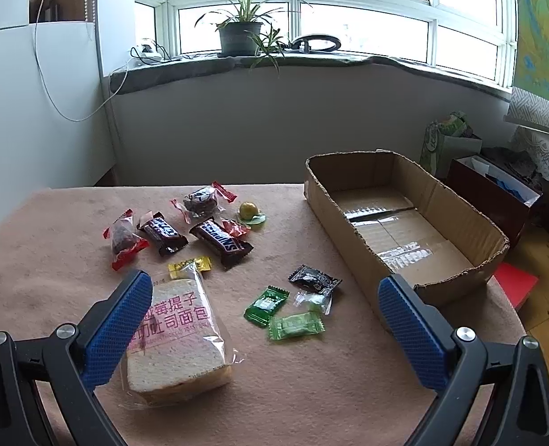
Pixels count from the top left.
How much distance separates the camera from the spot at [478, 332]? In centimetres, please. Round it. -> 21 cm
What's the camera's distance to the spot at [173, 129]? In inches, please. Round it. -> 32 in
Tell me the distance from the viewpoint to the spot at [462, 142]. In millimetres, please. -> 744 mm
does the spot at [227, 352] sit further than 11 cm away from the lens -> yes
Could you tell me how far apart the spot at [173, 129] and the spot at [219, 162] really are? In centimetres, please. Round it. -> 19 cm
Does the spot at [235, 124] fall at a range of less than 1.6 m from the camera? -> yes
